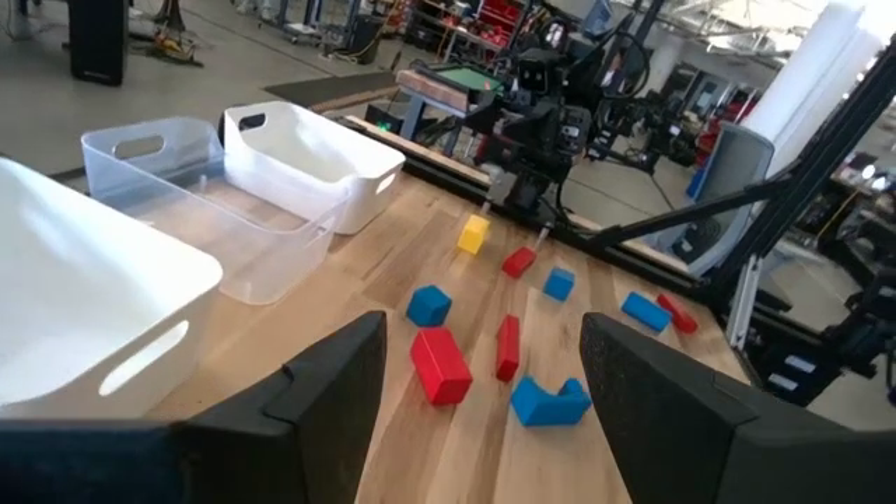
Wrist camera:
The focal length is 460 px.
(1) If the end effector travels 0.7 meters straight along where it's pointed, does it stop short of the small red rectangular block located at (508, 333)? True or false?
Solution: false
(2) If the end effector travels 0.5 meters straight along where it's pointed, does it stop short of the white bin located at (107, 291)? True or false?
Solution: false
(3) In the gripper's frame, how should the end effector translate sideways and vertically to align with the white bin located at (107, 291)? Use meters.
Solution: The in-plane displacement from the gripper axis to the white bin located at (107, 291) amounts to 0.257 meters left and 0.078 meters down.
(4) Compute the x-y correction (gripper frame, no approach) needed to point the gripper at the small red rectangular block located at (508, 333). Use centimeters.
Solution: The sideways and vertical offset from the gripper's axis to the small red rectangular block located at (508, 333) is 4.5 centimeters right and 16.7 centimeters down.
